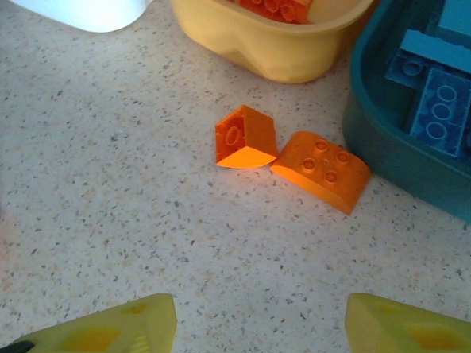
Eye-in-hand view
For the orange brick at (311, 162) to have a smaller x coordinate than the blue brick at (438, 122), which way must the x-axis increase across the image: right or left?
right
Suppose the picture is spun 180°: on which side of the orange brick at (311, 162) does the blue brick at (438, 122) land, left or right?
left
